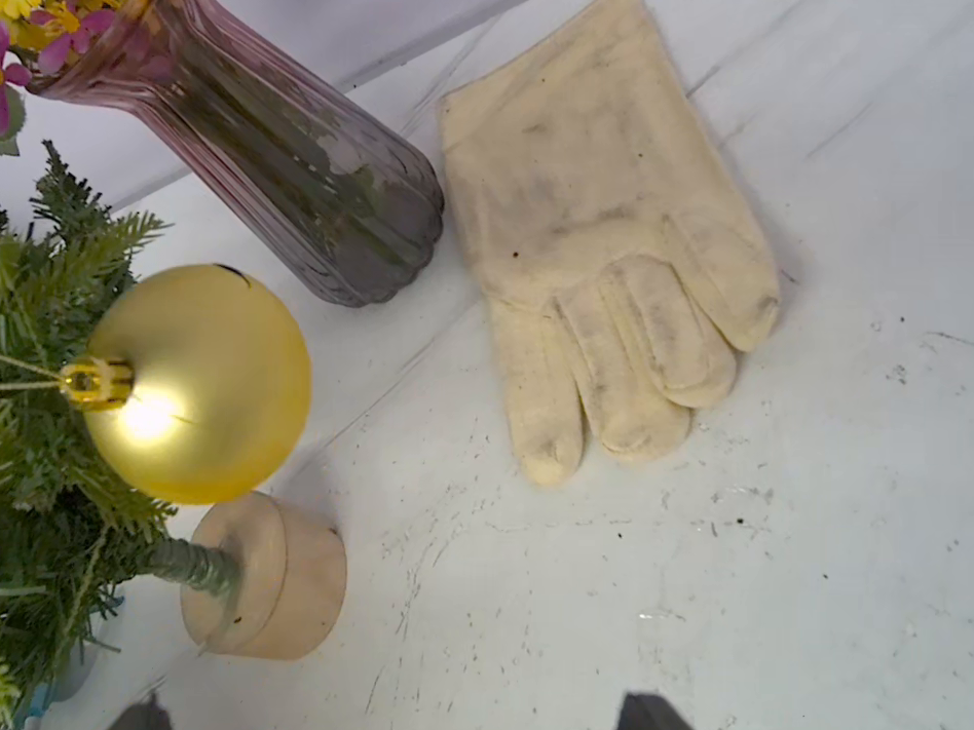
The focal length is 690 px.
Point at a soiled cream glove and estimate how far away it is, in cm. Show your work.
Location: (613, 243)
Edge pixels: (470, 265), (741, 195)
Size in the image = √((741 - 470)² + (265 - 195)²) = 280 px
Physical size ≈ 13.5 cm
Distance = focal length · physical size / size in the image = 690 · 13.5 / 280 = 33.3 cm
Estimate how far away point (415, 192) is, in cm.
39.7
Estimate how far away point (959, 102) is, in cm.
28.0
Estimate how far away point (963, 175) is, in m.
0.271
